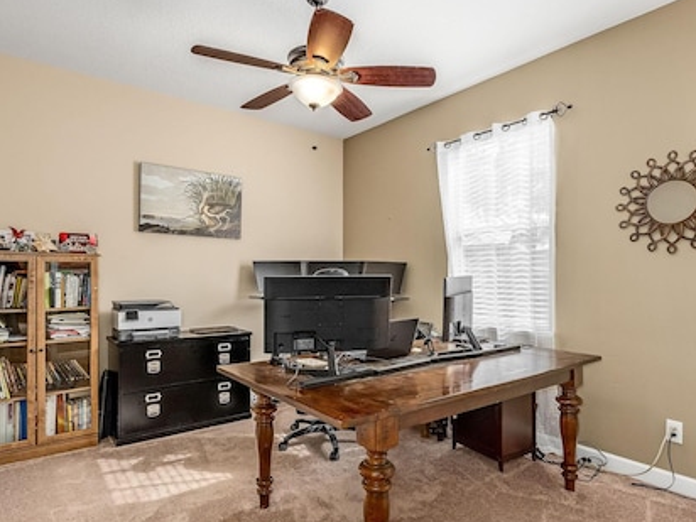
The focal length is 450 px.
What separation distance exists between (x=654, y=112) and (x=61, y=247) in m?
3.93

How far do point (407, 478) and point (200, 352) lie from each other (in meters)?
1.87

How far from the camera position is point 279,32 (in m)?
2.94

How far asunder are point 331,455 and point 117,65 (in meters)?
3.17

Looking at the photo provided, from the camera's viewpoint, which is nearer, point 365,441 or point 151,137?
point 365,441

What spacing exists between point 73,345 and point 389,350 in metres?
2.36

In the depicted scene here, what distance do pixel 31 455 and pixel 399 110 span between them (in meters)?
3.91

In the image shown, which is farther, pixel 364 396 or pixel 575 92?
pixel 575 92

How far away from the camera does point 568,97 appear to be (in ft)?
10.1

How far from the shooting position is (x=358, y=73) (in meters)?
2.43

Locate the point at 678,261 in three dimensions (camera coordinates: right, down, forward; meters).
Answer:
(1.85, 0.01, 2.54)

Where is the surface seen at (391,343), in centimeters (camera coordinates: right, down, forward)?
(24, 46, 249)

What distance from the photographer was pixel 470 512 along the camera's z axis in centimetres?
224

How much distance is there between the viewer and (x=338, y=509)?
2.27 metres

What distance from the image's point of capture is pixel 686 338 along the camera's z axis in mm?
2497

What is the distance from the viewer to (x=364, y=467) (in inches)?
63.2

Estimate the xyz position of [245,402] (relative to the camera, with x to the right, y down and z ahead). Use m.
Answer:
(-0.87, 1.21, 3.78)

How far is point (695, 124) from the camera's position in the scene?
2518 millimetres

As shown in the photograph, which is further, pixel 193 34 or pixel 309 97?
pixel 193 34

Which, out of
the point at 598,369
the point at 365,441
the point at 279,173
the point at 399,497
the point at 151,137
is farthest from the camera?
the point at 279,173

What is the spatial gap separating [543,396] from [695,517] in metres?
1.02

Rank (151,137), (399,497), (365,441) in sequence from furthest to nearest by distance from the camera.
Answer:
(151,137)
(399,497)
(365,441)

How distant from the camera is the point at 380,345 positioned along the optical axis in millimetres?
2293
